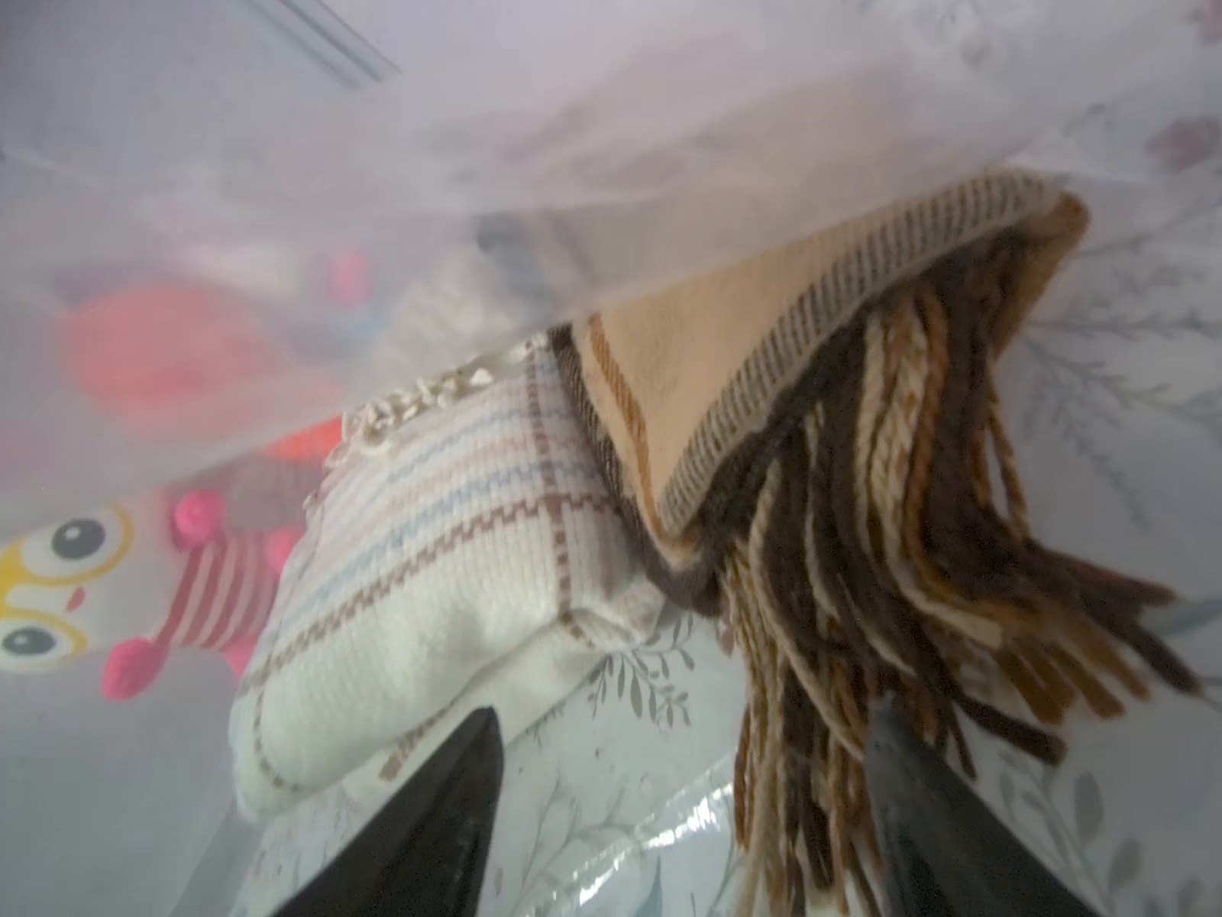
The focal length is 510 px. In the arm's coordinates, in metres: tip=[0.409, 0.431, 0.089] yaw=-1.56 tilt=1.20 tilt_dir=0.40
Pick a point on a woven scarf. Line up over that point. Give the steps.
Woven scarf: pixel (784, 393)
Going straight down, the gripper lands at: (799, 758)
Gap right in the image ≈ 0.030 m (measured in the arm's xy plane; from this camera angle, the point appears left of the landing spot)
Gap up in the image ≈ 0.060 m
Image right, in the arm's axes = (cos(yaw), sin(yaw)) = (cos(-1.56), sin(-1.56)) = (0.011, -1.000)
Image up, in the arm's axes = (-sin(yaw), cos(yaw)) = (1.000, 0.011)
Move = gap right * image right + gap up * image up = 0.030 * (0.011, -1.000) + 0.060 * (1.000, 0.011) = (0.060, -0.029) m
New position = tip + move = (0.409, 0.431) + (0.060, -0.029) = (0.469, 0.402) m
Distance to move = sqrt(0.060^2 + (-0.029)^2) = 0.067 m
Lined up already (within 0.02 m)? 0.067 >= 0.02, so no
